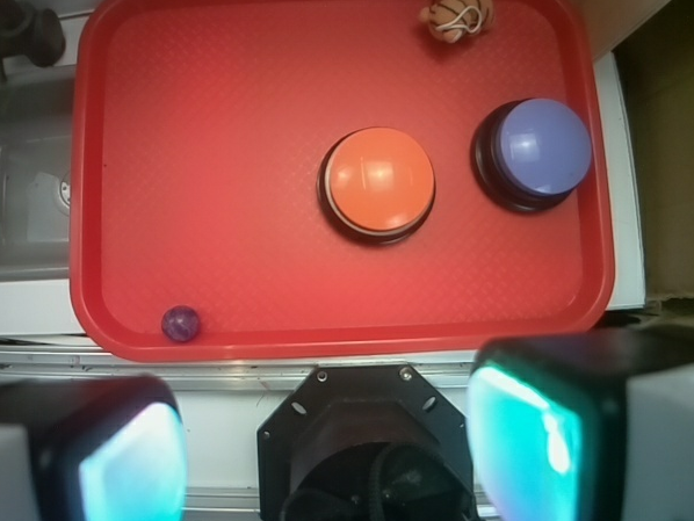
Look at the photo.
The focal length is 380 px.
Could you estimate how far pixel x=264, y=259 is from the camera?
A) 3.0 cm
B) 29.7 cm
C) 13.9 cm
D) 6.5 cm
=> B) 29.7 cm
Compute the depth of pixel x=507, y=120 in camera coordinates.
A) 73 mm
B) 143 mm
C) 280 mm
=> C) 280 mm
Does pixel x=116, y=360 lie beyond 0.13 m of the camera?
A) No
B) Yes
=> B) Yes
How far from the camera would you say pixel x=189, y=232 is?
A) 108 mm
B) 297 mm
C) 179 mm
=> B) 297 mm
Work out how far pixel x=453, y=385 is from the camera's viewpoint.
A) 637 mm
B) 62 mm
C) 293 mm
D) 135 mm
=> C) 293 mm
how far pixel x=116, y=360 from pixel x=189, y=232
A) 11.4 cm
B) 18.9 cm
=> A) 11.4 cm
